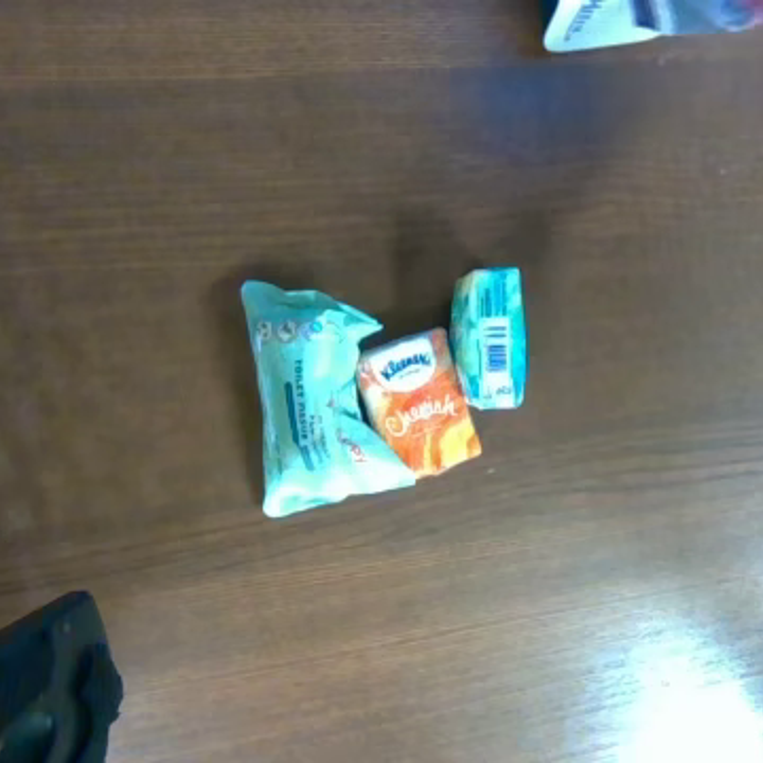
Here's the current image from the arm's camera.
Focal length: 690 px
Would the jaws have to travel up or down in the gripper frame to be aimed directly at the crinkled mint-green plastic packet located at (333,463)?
Down.
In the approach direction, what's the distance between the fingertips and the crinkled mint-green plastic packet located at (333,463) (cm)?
23.1 centimeters.
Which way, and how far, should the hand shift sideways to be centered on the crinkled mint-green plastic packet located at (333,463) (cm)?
Left by 6.1 centimeters.
